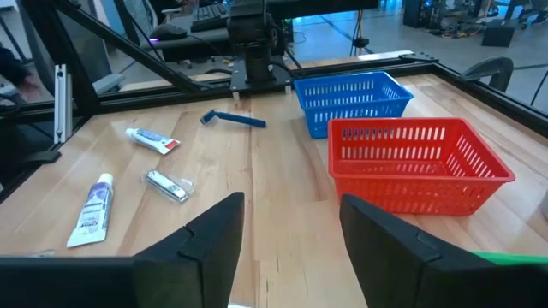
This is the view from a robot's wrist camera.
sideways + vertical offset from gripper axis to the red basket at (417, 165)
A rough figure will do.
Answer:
0.17 meters right, 0.07 meters down
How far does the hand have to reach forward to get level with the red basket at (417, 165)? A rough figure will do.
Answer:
about 0.22 meters
